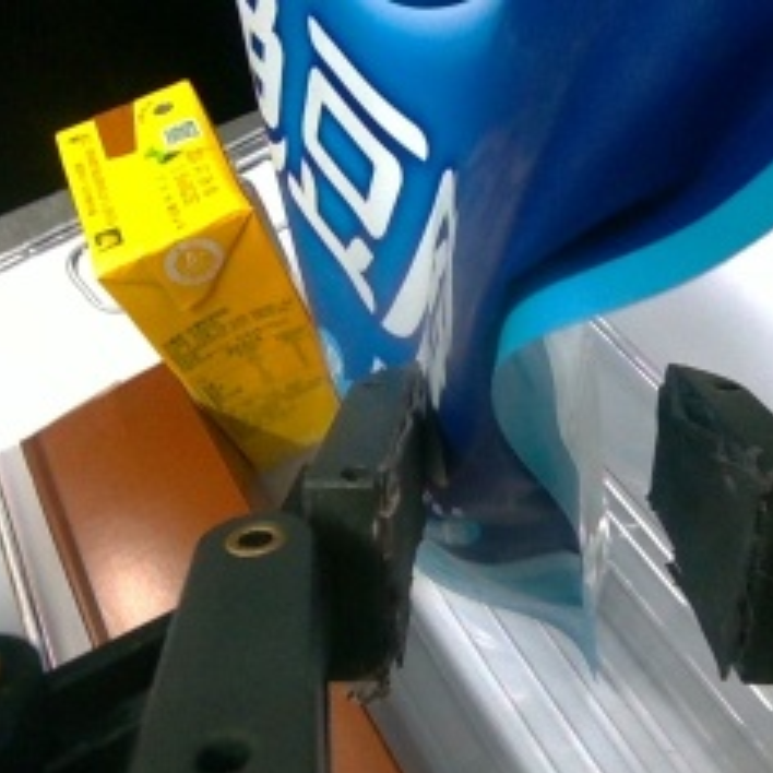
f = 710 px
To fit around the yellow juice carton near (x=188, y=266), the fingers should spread 4.0 cm.
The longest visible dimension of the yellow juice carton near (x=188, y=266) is 11.9 cm.
